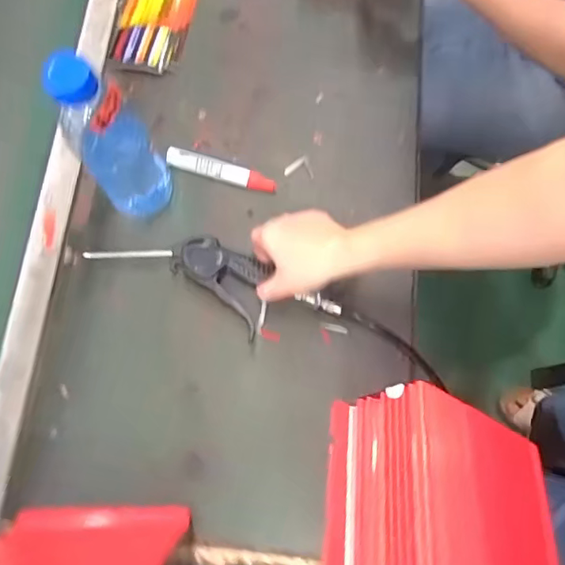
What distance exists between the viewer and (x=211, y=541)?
515mm

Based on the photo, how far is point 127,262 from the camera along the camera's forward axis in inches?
23.44

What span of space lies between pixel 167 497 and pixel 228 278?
0.731ft

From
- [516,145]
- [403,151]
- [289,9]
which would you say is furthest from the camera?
[516,145]

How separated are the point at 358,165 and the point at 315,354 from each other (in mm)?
221

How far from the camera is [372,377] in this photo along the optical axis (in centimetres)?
55.4

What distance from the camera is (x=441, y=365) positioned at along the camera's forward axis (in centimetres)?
112.7

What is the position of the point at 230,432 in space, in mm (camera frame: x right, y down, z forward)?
(-53, 152, 553)

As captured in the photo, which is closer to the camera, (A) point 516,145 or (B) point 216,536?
(B) point 216,536

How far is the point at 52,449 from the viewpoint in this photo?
53.7 cm

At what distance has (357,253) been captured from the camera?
467mm

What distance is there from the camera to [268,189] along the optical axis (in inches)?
24.29

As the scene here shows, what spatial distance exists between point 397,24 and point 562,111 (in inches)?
12.40

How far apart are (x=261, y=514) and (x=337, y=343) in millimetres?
183

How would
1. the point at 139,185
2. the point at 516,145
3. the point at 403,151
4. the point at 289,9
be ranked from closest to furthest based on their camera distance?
1. the point at 139,185
2. the point at 403,151
3. the point at 289,9
4. the point at 516,145

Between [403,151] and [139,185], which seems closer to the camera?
[139,185]

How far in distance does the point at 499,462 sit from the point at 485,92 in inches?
26.13

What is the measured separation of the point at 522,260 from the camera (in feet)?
1.28

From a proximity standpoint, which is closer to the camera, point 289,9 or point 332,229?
point 332,229

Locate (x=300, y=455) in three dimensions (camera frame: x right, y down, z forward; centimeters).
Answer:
(1.8, 17.2, 54.3)

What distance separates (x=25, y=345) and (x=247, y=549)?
1.021 feet

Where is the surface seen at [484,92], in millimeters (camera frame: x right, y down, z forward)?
(315, -295, 849)

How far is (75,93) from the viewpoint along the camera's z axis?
1.417ft
